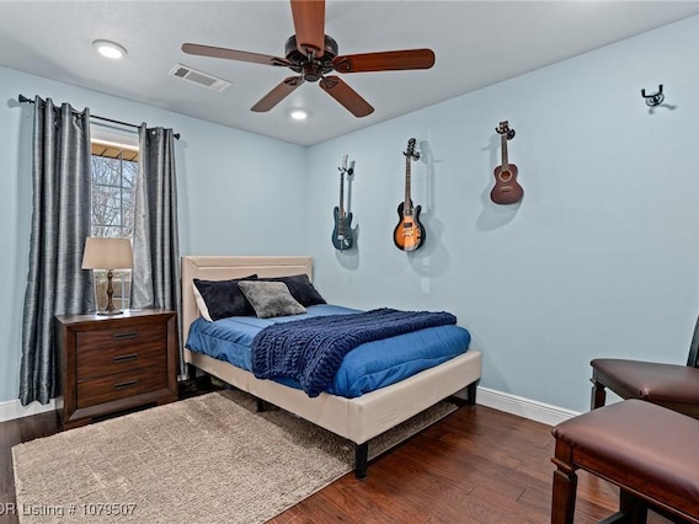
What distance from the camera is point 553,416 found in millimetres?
2807

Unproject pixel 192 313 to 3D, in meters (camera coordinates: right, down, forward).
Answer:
(-1.48, 0.48, 3.60)

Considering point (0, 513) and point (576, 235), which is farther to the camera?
point (576, 235)

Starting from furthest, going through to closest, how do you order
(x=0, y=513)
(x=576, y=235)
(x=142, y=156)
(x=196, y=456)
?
(x=142, y=156) → (x=576, y=235) → (x=196, y=456) → (x=0, y=513)

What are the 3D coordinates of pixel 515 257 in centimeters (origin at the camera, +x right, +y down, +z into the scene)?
(127, -3, 302)

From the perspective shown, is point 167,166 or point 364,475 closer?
point 364,475

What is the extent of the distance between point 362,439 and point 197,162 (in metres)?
3.05

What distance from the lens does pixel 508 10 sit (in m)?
2.20

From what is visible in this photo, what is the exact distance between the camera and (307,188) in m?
4.83

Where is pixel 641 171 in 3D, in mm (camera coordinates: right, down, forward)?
(1815, -562, 2464)

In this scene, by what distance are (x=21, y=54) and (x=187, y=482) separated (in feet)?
9.72

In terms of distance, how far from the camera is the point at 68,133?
2.91 meters

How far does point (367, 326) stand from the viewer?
8.60 feet

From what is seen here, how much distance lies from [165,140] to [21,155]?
1.06m

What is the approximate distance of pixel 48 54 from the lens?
8.42 feet

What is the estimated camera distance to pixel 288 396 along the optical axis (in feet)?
8.21

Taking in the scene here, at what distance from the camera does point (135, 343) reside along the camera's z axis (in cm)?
293

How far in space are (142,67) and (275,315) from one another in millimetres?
2154

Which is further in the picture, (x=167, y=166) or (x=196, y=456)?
(x=167, y=166)

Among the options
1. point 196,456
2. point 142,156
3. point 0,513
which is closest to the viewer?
point 0,513

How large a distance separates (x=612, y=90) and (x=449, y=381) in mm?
2223

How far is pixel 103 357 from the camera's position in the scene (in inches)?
109

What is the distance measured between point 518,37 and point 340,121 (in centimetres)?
184
